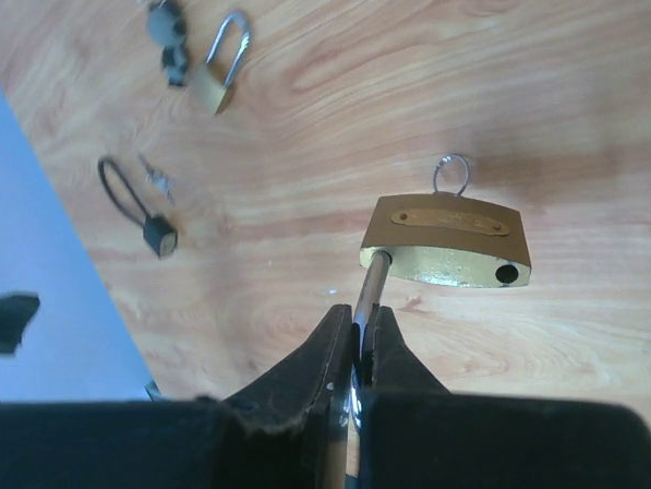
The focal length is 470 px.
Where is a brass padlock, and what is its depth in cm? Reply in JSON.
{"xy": [449, 237], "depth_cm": 16.1}
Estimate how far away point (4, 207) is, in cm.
66.6
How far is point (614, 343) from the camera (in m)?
0.232
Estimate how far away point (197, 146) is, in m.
0.389
